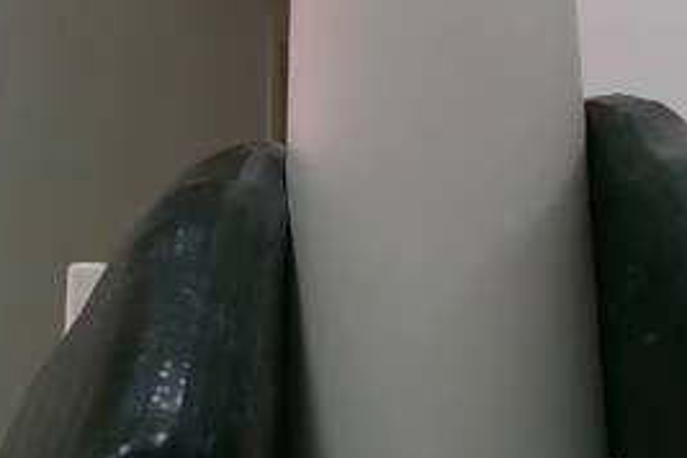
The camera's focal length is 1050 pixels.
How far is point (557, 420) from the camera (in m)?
0.078
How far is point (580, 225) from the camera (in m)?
0.084
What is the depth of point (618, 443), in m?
0.077
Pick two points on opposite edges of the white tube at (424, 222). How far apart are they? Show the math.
True size ≈ 2.3 cm
Edge pixels: (295, 230), (585, 214)
Apparent size = √((585 − 295)² + (230 − 214)²) = 290 px
